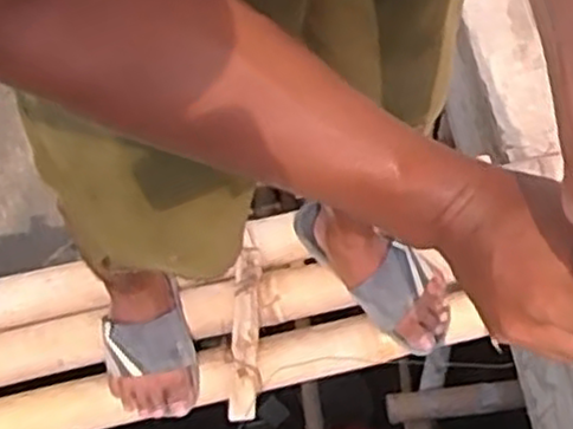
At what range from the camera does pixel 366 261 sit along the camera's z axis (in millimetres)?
1203

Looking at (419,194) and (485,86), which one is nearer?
(419,194)

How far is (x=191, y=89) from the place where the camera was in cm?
40.6

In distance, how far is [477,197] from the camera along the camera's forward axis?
1.490 feet

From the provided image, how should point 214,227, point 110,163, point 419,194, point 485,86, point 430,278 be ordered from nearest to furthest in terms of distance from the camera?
point 419,194
point 110,163
point 214,227
point 430,278
point 485,86

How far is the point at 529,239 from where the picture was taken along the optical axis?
0.43m

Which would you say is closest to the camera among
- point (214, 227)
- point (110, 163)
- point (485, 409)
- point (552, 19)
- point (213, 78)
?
point (552, 19)

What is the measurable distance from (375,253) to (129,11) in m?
0.86

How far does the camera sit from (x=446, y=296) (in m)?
1.25

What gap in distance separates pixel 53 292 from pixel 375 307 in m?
0.49

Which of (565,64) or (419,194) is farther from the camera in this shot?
(419,194)

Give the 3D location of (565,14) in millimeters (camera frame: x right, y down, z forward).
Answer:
(125, -89, 354)

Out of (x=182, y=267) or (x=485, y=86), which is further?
(x=485, y=86)

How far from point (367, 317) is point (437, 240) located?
785 millimetres

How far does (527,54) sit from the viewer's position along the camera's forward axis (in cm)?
150.7

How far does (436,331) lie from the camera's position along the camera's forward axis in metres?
1.23

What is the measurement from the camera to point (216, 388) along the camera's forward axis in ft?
4.08

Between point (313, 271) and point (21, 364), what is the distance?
44.8cm

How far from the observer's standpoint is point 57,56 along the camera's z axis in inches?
14.93

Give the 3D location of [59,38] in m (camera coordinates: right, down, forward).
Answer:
(-0.098, -0.078, 0.375)

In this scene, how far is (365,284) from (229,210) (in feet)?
1.54

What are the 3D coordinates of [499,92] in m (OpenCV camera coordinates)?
(0.395, -0.226, 1.494)

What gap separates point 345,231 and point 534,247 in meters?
0.75
